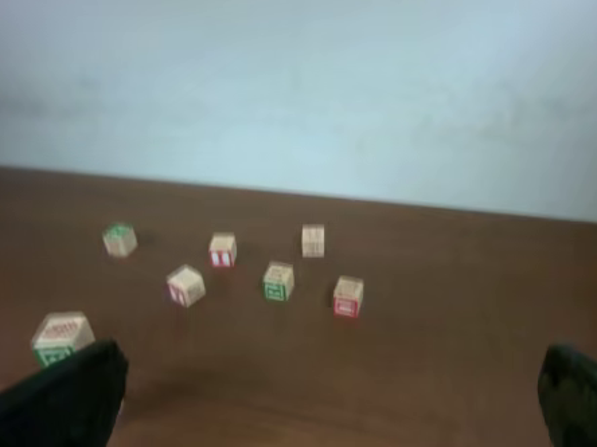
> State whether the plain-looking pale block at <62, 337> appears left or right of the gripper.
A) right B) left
B
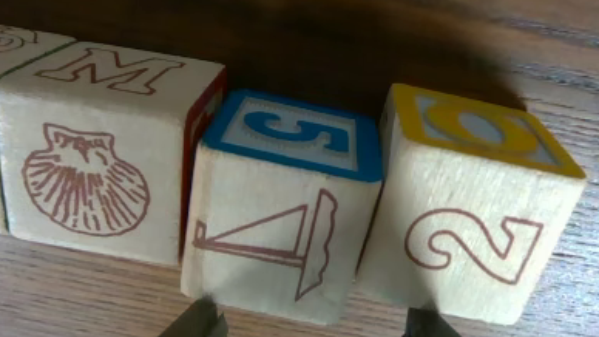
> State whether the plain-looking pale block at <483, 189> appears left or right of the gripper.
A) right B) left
A
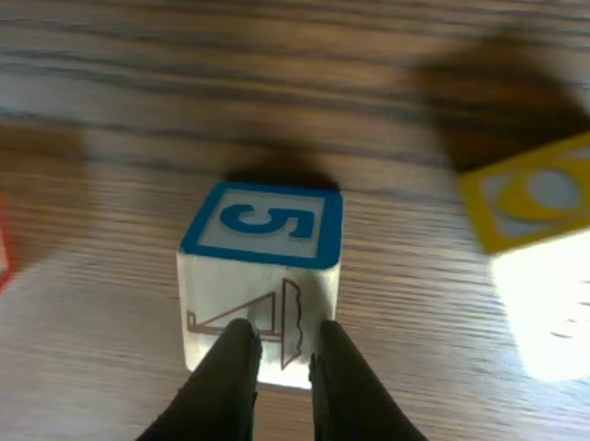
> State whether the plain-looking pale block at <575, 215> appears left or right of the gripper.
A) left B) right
B
